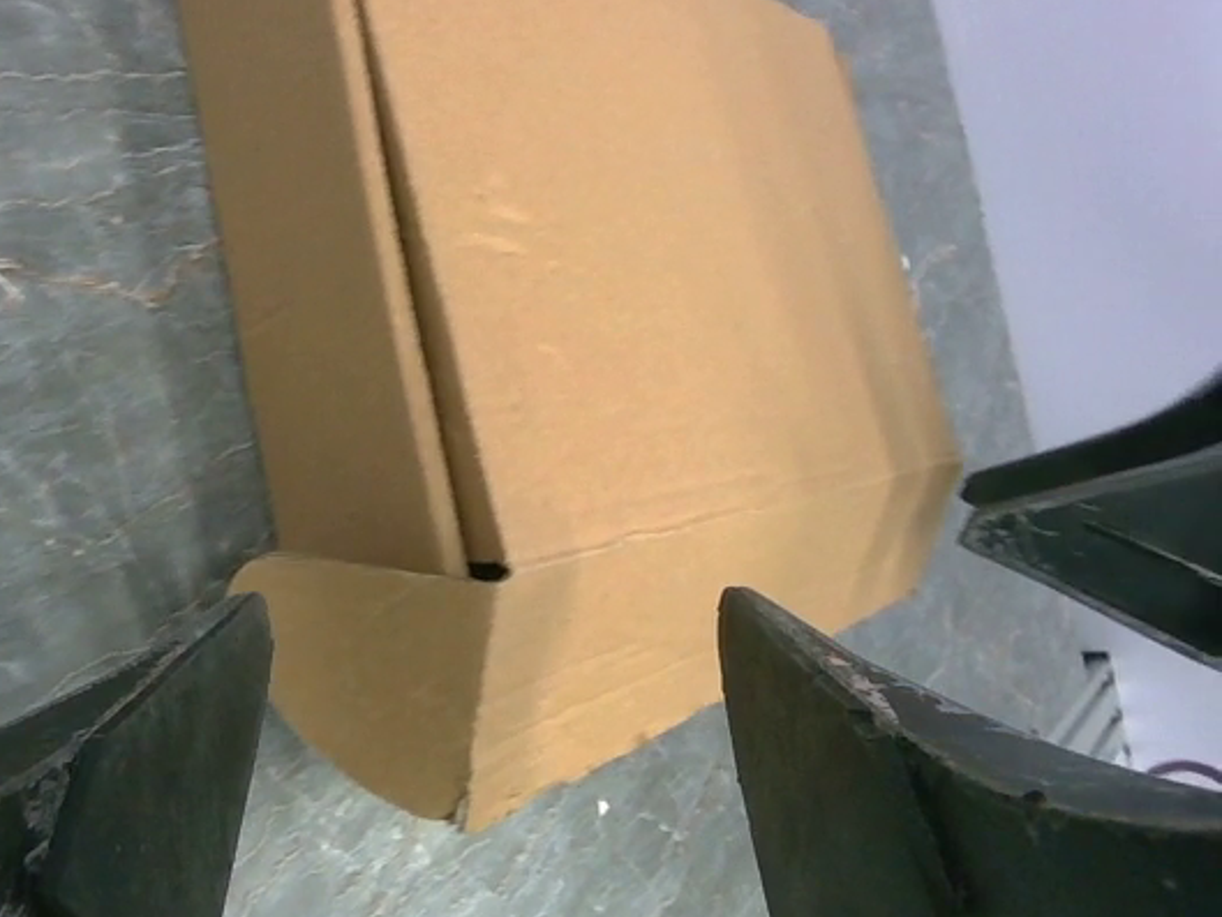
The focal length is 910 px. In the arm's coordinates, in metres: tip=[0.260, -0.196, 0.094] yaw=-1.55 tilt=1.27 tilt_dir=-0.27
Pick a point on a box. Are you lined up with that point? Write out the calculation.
Box: at (620, 292)
Spot straight below the gripper: (288, 646)
Offset right in the picture ~ 0.055 m
Offset up in the picture ~ 0.084 m
Picture right, in the arm's axes = (cos(yaw), sin(yaw)) = (cos(-1.55), sin(-1.55)) = (0.021, -1.000)
Picture up, in the arm's axes = (-sin(yaw), cos(yaw)) = (1.000, 0.021)
Move = offset right * picture right + offset up * picture up = 0.055 * (0.021, -1.000) + 0.084 * (1.000, 0.021) = (0.085, -0.053) m
Goal = tip + move = (0.260, -0.196) + (0.085, -0.053) = (0.345, -0.249) m
Length of the move = sqrt(0.085**2 + (-0.053)**2) = 0.100 m
Lined up (within 0.02 m)? 0.100 >= 0.02, so no
